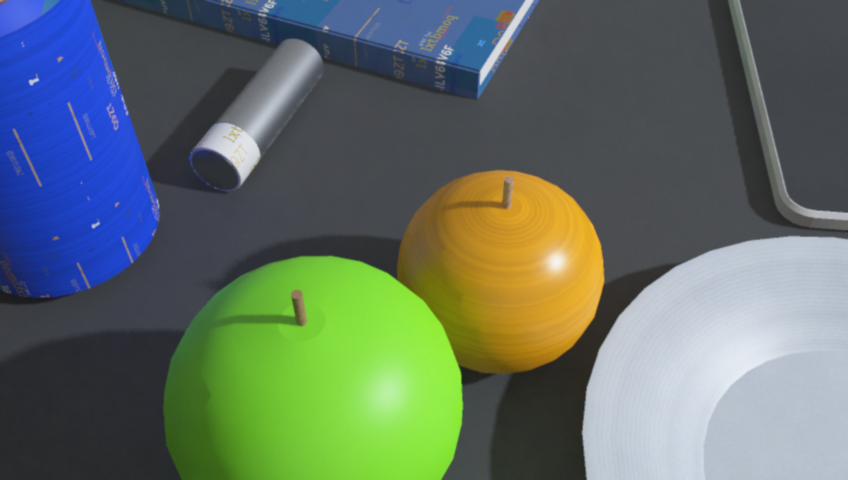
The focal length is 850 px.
Input: Is the separation between the battery at column 257, row 116 and the camera under 10 cm? Reply YES or NO.
Output: NO.
Input: Is the spot at pixel column 97, row 330 less than 54 cm from the camera? Reply YES or NO.
Output: YES.
Input: Find out if the spot at pixel column 762, row 29 is farther than 20 cm from the camera
Reply YES or NO.
Output: YES.
Input: What depth would a depth sensor at the camera report for the spot at pixel column 262, row 24 (centimeters)? Number only.
Output: 37.0
Input: Give the range difference of the spot at pixel column 546, row 121 relative to the spot at pixel column 61, row 243. Measure in centimeters. Number only.
Output: 8.2
Input: please estimate depth for the spot at pixel column 93, row 278
Measure in centimeters. Number only.
Output: 27.6
Input: Depth reading at the spot at pixel column 613, row 427 (centimeters)? Number only.
Output: 23.3
